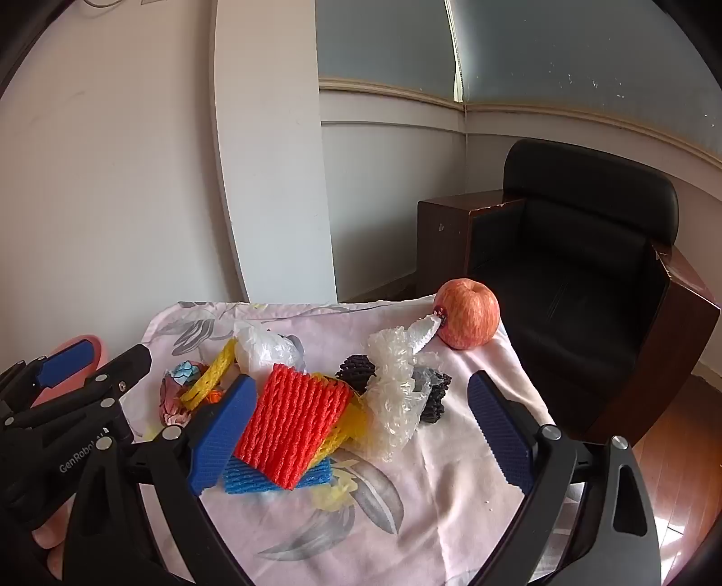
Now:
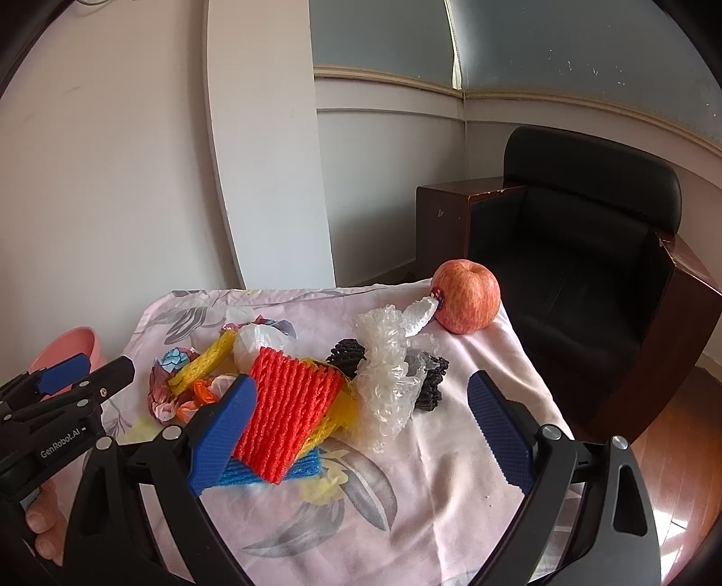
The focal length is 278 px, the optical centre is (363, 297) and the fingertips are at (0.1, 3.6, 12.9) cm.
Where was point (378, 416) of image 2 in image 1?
[387, 428]
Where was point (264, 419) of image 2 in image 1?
[278, 430]
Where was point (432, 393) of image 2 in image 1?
[436, 407]
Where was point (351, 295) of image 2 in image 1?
[357, 311]
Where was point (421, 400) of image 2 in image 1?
[426, 413]
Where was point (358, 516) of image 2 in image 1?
[368, 521]
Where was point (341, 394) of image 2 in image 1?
[351, 407]
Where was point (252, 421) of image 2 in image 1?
[267, 431]
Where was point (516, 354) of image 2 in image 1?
[515, 370]
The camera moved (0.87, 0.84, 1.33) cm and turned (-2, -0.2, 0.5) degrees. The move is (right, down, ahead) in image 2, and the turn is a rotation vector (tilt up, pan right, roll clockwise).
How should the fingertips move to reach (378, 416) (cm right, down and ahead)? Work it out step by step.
Same point in image 1: (387, 428)
Lens distortion: too large to triangulate
Depth ≈ 16.7 cm
Right of the camera ≈ 0.9 cm
Down from the camera ≈ 7.7 cm
From the fingertips = (right, down, depth) - fingertips = (0.9, 7.7, 16.7) - (0.1, 3.6, 12.9) = (0.8, 4.1, 3.8) cm
Would closing now pinch that exact spot? no
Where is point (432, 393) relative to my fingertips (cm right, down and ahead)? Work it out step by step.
Same point in image 1: (436, 407)
Lens distortion: small
Corrected for the turn = (436, 407) rotated by (2, 0.2, -0.5) degrees = (437, 395)
Shift in x = 437 - 432 = 5 px, too small to triangulate
Depth ≈ 19.8 cm
Right of the camera ≈ 5.2 cm
Down from the camera ≈ 7.3 cm
From the fingertips = (right, down, depth) - fingertips = (5.2, 7.3, 19.8) - (0.1, 3.6, 12.9) = (5.1, 3.7, 6.9) cm
Would closing now pinch that exact spot? no
